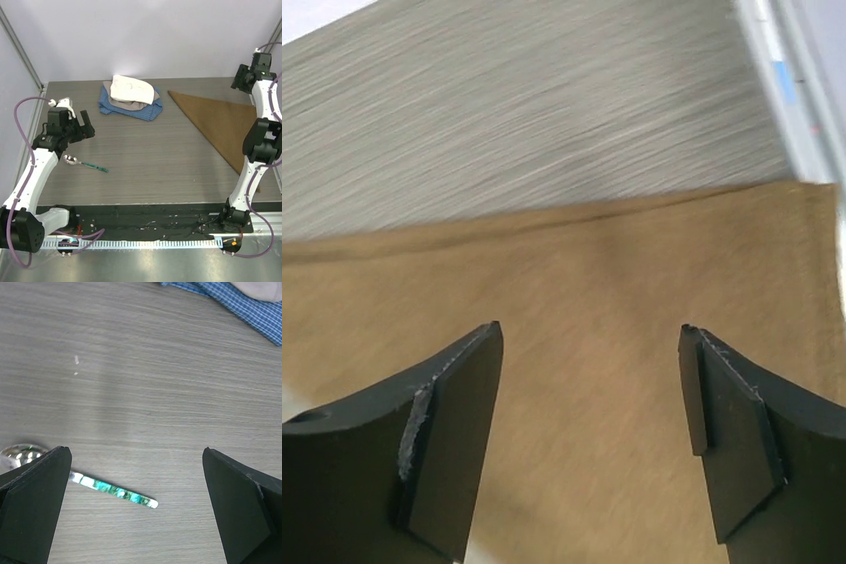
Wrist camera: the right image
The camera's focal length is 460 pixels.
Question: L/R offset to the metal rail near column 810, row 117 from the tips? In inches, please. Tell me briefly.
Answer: 5.4 inches right to line up with the metal rail near column 810, row 117.

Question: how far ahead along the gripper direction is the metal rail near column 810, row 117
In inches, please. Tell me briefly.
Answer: 7.3 inches ahead.

